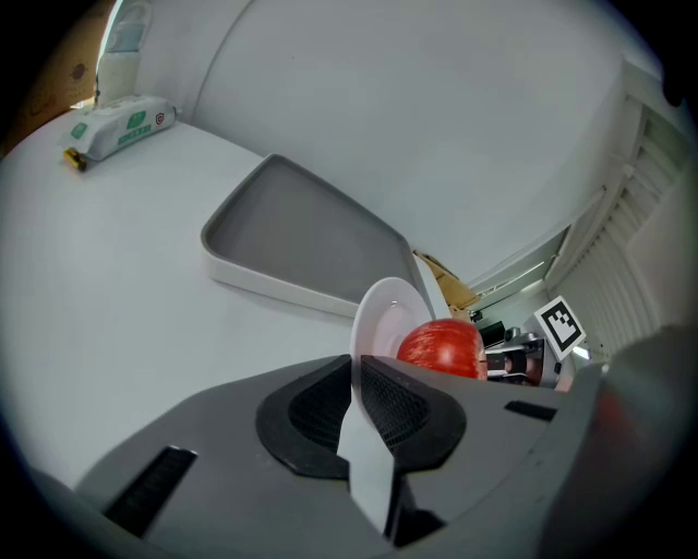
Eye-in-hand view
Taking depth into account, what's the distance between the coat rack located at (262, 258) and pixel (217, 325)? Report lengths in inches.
coat rack not found
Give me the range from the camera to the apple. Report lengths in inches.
4.5 inches
